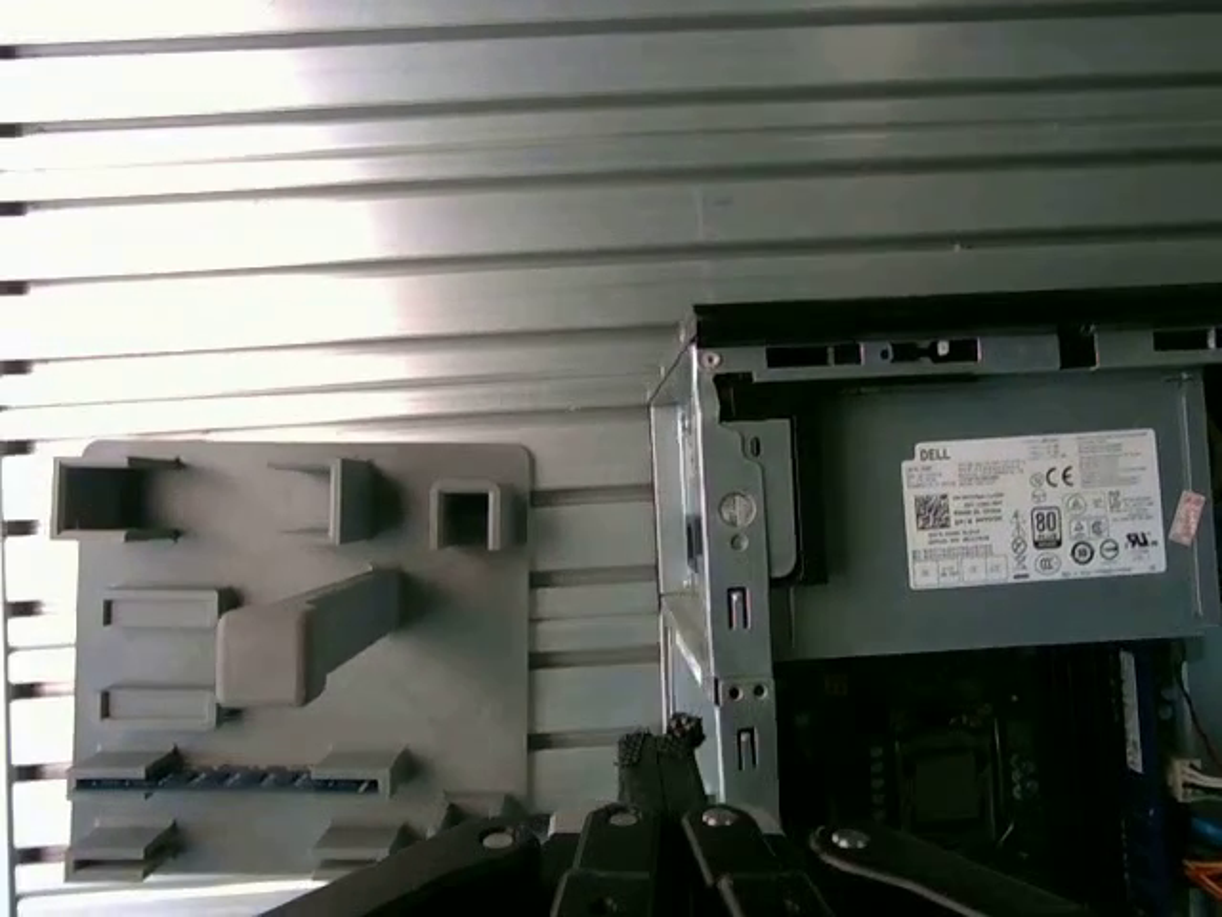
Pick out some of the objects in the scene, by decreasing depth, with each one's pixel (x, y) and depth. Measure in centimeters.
1. black computer motherboard: [1043, 767]; 35.8 cm
2. gray power supply: [1035, 509]; 22.0 cm

